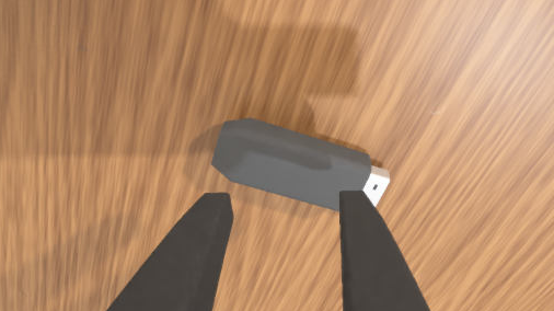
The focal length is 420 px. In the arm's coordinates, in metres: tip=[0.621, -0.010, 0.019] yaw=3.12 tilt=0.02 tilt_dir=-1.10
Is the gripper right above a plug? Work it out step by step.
Plug: pixel (295, 163)
Where the gripper would land: (290, 168)
Error right in the picture ≈ 0.002 m
Error up in the picture ≈ 0.001 m
Picture right, in the arm's axes = (cos(yaw), sin(yaw)) = (cos(3.12), sin(3.12)) = (-1.000, 0.022)
Picture up, in the arm's axes = (-sin(yaw), cos(yaw)) = (-0.022, -1.000)
Move = error right × picture right + error up × picture up = 0.002 × (-1.000, 0.022) + 0.001 × (-0.022, -1.000) = (-0.002, -0.001) m
Goal = tip + move = (0.621, -0.010) + (-0.002, -0.001) = (0.619, -0.011) m
Distance to move = √((-0.002)² + (-0.001)²) = 0.002 m
Lined up (within 0.02 m)? 0.002 < 0.02, so yes
